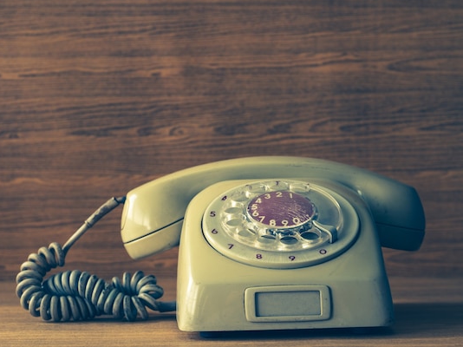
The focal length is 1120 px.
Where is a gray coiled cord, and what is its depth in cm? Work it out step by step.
Location: (84, 285)
Opposite edges: (16, 277), (174, 303)
Size in the image = √((174 - 16)² + (303 - 277)²) = 160 px
Physical size ≈ 12.7 cm
Depth = focal length · physical size / size in the image = 1120 · 12.7 / 160 = 88.9 cm
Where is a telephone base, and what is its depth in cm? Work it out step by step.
Location: (281, 288)
Opposite edges: (177, 283), (387, 281)
Size in the image = √((387 - 177)² + (283 - 281)²) = 210 px
Physical size ≈ 14.8 cm
Depth = focal length · physical size / size in the image = 1120 · 14.8 / 210 = 78.9 cm
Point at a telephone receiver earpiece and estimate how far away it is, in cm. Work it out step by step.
Location: (183, 185)
Opposite edges: (126, 203), (417, 195)
Size in the image = √((417 - 126)² + (203 - 195)²) = 291 px
Physical size ≈ 23.9 cm
Depth = focal length · physical size / size in the image = 1120 · 23.9 / 291 = 92.0 cm
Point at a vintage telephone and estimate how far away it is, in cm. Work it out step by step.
Location: (245, 250)
Opposite edges: (16, 278), (422, 225)
Size in the image = √((422 - 16)² + (278 - 225)²) = 409 px
Physical size ≈ 30.8 cm
Depth = focal length · physical size / size in the image = 1120 · 30.8 / 409 = 84.3 cm
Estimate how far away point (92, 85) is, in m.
1.126
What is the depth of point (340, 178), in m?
0.922
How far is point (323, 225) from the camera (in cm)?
82.6
